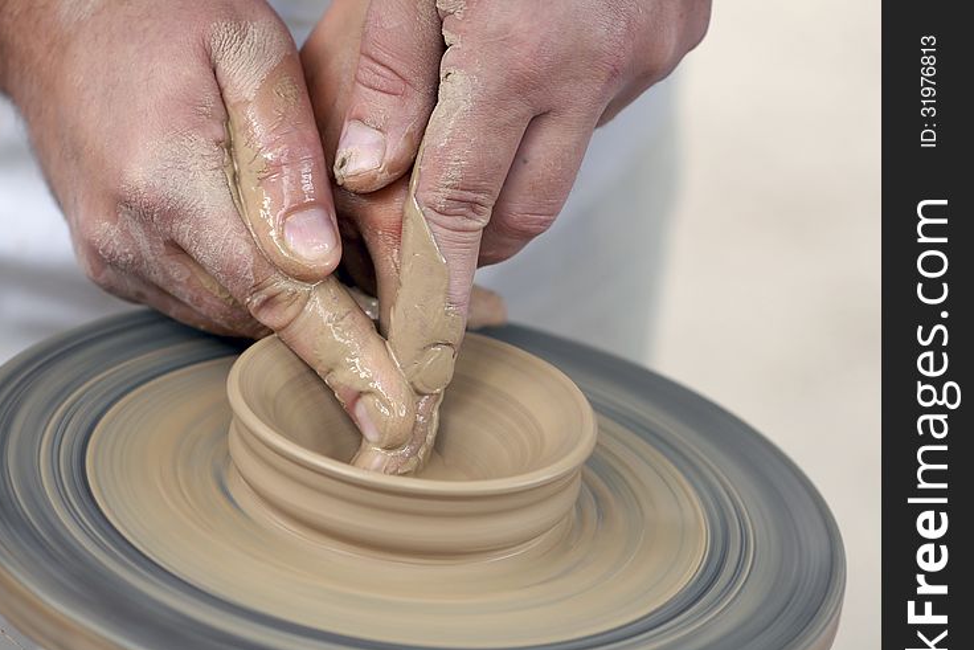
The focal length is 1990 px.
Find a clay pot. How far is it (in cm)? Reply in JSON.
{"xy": [461, 481], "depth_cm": 66.7}
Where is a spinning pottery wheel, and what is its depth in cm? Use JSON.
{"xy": [388, 624], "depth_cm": 58.5}
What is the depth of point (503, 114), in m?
0.634
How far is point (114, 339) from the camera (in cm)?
72.2
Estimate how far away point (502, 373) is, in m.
0.698
